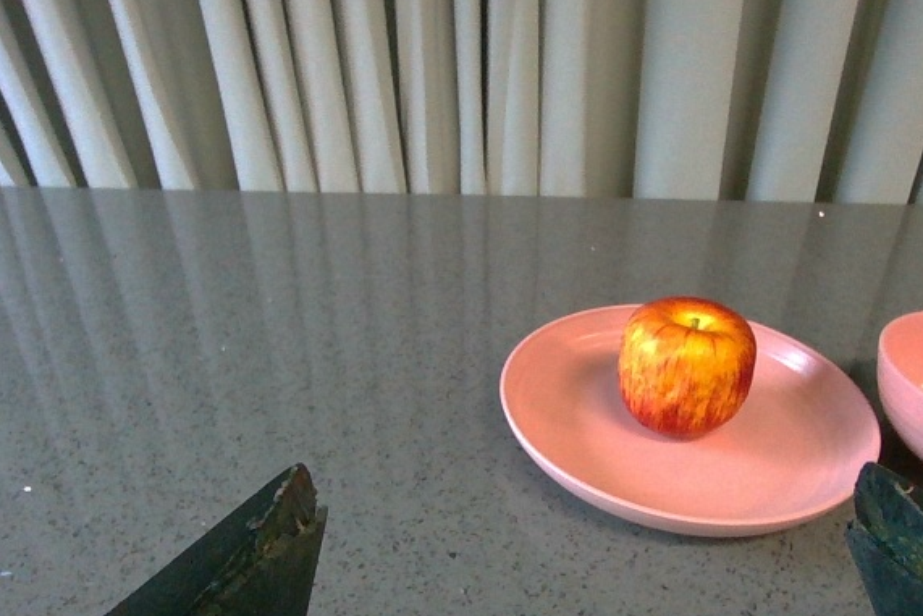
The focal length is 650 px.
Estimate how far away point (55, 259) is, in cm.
55.2
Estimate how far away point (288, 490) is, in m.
0.09
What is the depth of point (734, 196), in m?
0.74
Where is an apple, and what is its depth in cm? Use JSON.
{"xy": [686, 364], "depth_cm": 30.7}
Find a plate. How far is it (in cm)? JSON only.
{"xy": [783, 461], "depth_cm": 32.7}
